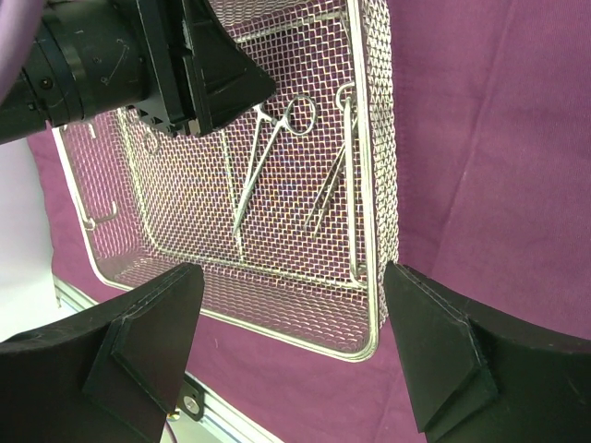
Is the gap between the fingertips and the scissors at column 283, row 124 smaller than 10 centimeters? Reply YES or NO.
NO
